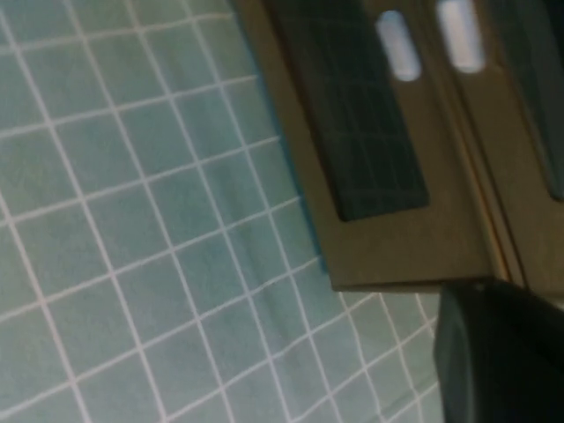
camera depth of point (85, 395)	30.1 cm
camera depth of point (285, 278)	39.0 cm
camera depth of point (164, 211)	34.8 cm
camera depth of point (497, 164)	26.1 cm
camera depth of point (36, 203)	30.7 cm
